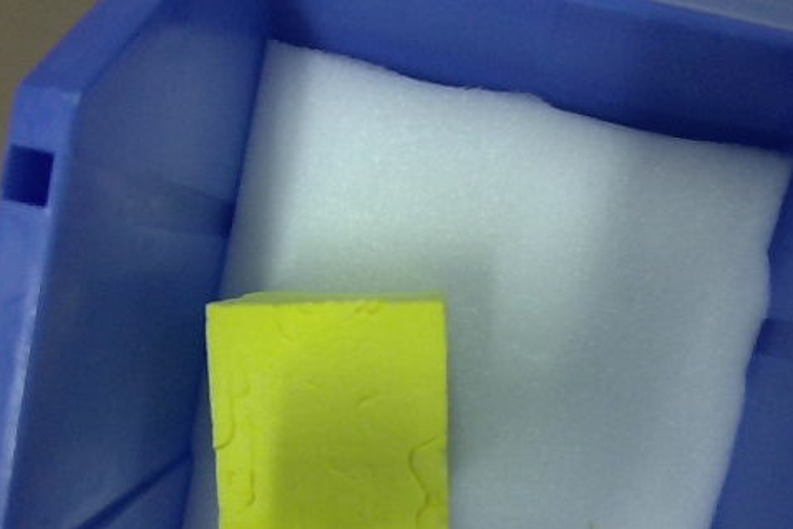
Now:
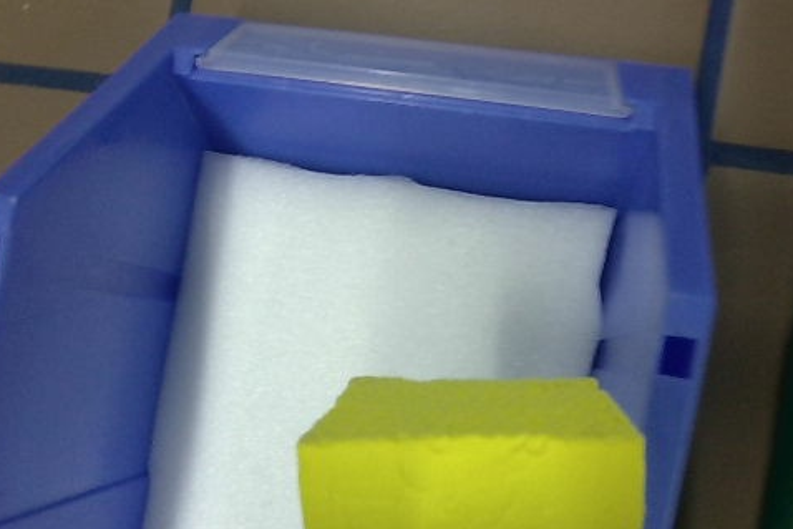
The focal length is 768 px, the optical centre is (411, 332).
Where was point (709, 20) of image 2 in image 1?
out of view
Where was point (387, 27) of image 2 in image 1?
out of view
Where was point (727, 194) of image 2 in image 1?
out of view
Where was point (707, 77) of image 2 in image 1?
out of view
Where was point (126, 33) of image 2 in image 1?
out of view
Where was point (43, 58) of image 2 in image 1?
out of view
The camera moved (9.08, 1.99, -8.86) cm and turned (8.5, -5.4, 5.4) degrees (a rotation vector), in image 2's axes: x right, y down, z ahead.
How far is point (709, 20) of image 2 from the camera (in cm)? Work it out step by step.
Match in image 1: out of view, so can't triangulate
Depth by eye ≈ 33.9 cm
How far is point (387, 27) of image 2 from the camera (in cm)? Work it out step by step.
Match in image 1: out of view, so can't triangulate
Depth by eye ≈ 35.8 cm
